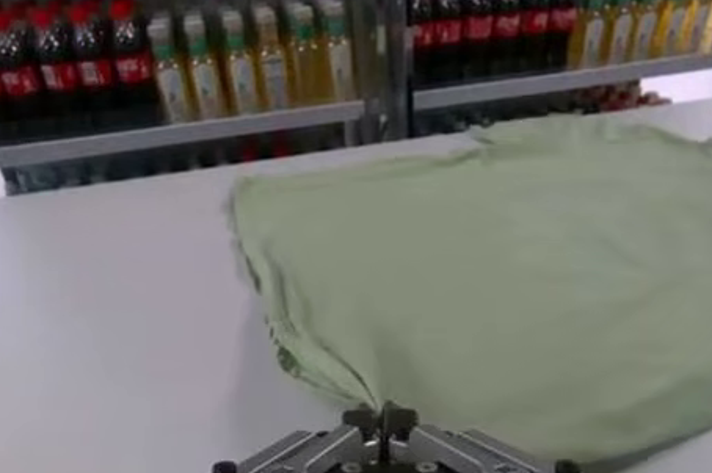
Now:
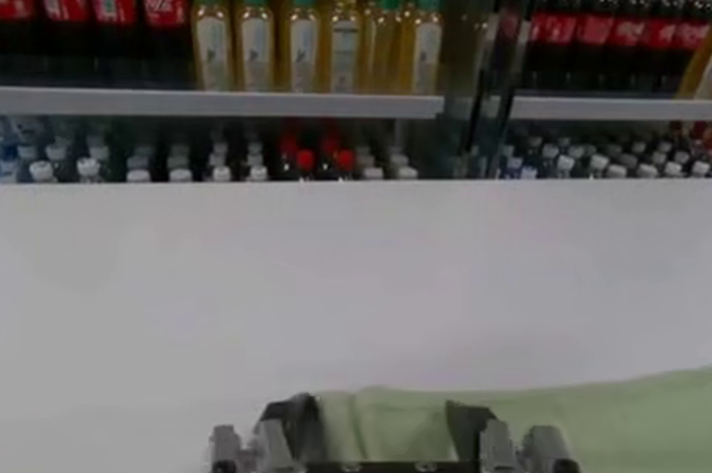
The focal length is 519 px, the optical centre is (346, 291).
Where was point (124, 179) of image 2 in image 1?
hidden
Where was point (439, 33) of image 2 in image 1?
[349, 52]
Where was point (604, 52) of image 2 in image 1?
[491, 44]
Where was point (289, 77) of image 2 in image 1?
[236, 104]
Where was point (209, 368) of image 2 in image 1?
[139, 255]
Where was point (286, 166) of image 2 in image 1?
hidden
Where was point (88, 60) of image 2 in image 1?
[82, 115]
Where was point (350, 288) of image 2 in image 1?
[228, 214]
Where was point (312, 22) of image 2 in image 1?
[247, 60]
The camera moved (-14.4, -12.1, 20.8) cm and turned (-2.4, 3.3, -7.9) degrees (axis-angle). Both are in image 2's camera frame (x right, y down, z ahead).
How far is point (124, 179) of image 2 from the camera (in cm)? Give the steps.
In image 1: hidden, so can't triangulate
Depth: about 94.1 cm
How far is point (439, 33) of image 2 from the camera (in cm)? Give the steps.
In image 1: (349, 52)
Lens distortion: small
Corrected for the turn = (349, 52) rotated by (2.4, -3.3, 7.9) degrees = (354, 26)
Parallax in x = 354 - 439 = -85 px
Pixels from centre = 354 - 346 = 8 px
Depth = (focal length * move right - pixels from centre * move ahead) / parallax = (519 * (-14.4) - 8 * 20.8) / (-85) = (-7473.6 - 166.4) / (-85) = -7640 / (-85) = 89.9 cm
